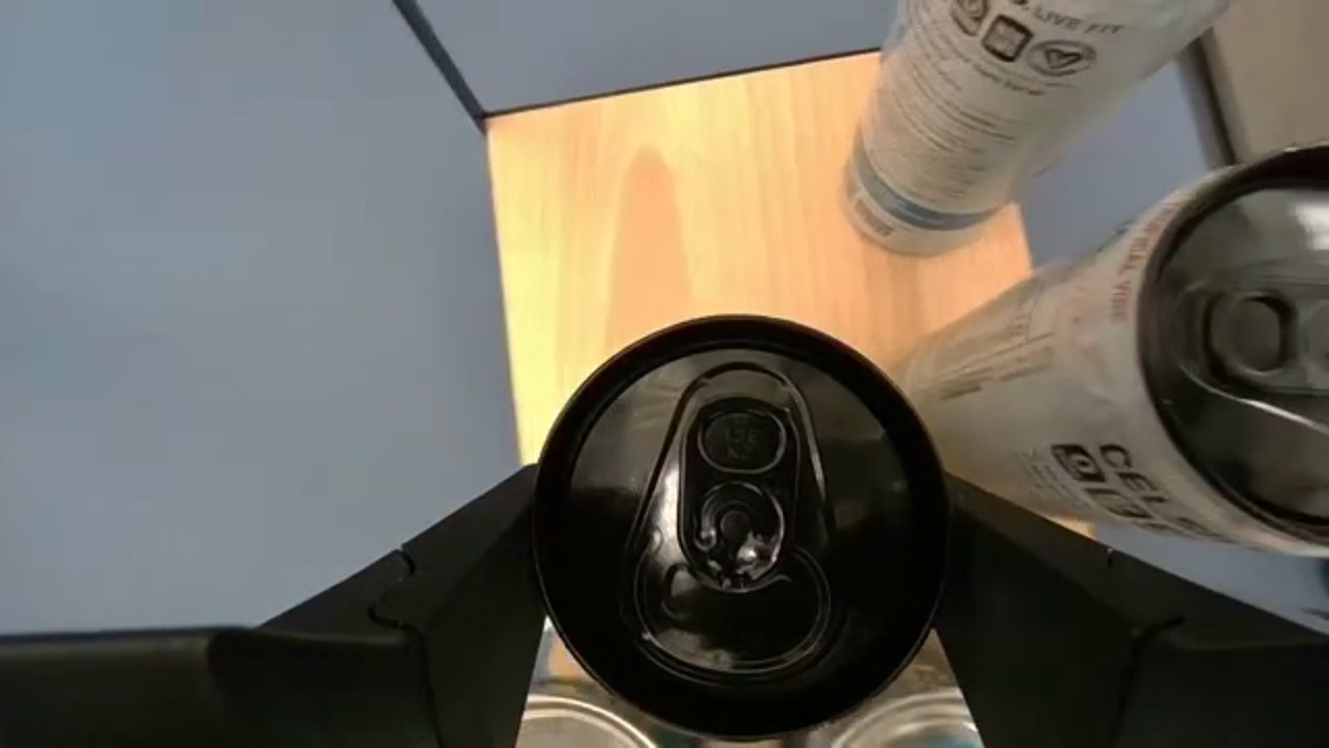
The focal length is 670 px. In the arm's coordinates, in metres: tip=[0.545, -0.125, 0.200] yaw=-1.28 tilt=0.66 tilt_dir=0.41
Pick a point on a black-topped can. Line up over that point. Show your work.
Black-topped can: pixel (731, 522)
Spot straight below the gripper: (732, 496)
Gap right in the picture ~ 0.000 m
Gap up in the picture ~ -0.005 m
Picture right, in the arm's axes = (cos(yaw), sin(yaw)) = (cos(-1.28), sin(-1.28)) = (0.287, -0.958)
Picture up, in the arm's axes = (-sin(yaw), cos(yaw)) = (0.958, 0.287)
Move = gap right * picture right + gap up * picture up = 0.000 * (0.287, -0.958) + (-0.005) * (0.958, 0.287) = (-0.005, -0.001) m
Target = tip + move = (0.545, -0.125) + (-0.005, -0.001) = (0.540, -0.126) m
Distance to move = sqrt((-0.005)**2 + (-0.001)**2) = 0.005 m
Lined up to begin with (within 0.02 m)? 0.005 < 0.02, so yes
